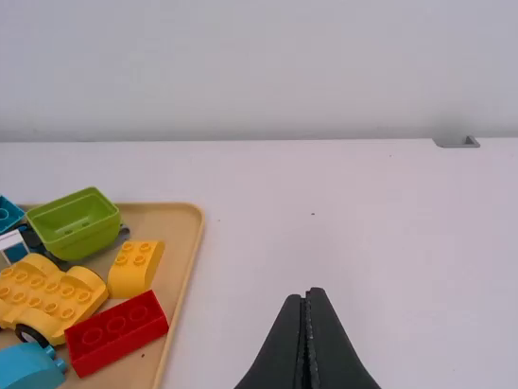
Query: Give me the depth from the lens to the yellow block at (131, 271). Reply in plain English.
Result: In camera coordinates, the yellow block at (131, 271) has a depth of 31.8 centimeters.
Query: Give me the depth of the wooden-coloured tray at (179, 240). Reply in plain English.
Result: In camera coordinates, the wooden-coloured tray at (179, 240) has a depth of 37.9 centimeters.
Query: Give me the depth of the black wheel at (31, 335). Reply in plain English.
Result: In camera coordinates, the black wheel at (31, 335) has a depth of 26.3 centimeters.
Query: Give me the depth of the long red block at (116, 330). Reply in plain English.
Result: In camera coordinates, the long red block at (116, 330) has a depth of 26.7 centimeters.
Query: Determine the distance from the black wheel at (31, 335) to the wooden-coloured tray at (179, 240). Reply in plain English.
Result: As the crow flies, the black wheel at (31, 335) to the wooden-coloured tray at (179, 240) is 14.3 centimeters.
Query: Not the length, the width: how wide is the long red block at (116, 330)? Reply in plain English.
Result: The real-world width of the long red block at (116, 330) is close to 3.7 centimeters.
